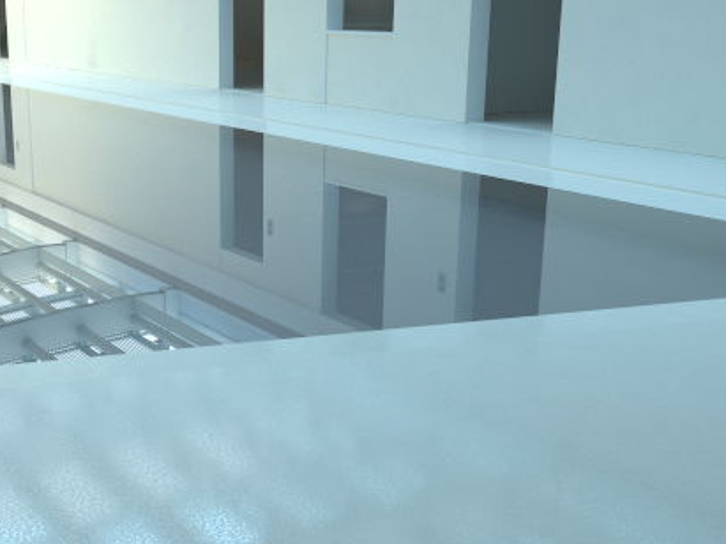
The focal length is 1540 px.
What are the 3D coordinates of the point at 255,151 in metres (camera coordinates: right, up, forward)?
(-1.05, 1.13, 15.56)

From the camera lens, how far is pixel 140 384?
5.91 metres

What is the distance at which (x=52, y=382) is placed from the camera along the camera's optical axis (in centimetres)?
602

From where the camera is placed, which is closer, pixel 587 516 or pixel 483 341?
pixel 587 516

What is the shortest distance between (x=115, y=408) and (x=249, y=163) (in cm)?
901

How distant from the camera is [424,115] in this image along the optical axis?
62.1 feet

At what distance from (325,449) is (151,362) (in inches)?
61.8

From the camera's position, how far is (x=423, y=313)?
298 inches

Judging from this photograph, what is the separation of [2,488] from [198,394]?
1296mm

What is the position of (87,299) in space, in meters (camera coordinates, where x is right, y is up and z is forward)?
(-1.38, -0.12, 7.89)

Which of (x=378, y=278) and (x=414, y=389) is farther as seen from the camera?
(x=378, y=278)

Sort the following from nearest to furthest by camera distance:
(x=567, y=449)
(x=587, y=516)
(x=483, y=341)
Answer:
(x=587, y=516) → (x=567, y=449) → (x=483, y=341)

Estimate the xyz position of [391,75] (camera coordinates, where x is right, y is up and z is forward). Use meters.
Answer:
(0.30, 2.26, 19.68)

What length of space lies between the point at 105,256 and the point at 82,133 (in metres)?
8.71

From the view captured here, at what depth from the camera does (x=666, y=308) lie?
7706 mm

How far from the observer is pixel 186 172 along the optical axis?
13727 mm

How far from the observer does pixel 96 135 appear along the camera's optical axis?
1743 cm

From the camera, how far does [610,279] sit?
8512 millimetres

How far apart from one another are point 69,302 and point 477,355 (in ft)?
7.70

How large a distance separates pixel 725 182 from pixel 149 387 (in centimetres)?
752

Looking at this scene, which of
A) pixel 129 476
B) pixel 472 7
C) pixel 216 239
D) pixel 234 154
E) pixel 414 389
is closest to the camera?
pixel 129 476

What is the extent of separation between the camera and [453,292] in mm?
8135

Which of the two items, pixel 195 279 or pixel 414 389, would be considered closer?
pixel 414 389
